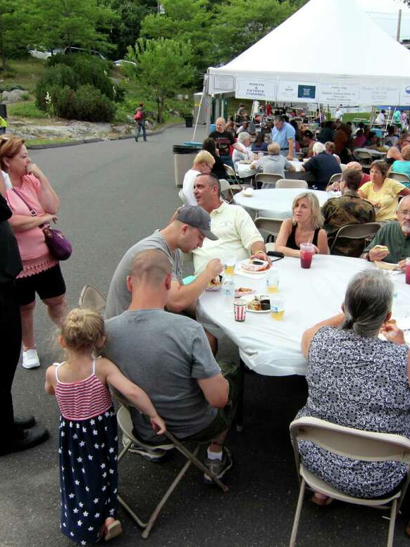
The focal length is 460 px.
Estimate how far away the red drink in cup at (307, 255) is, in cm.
352.5
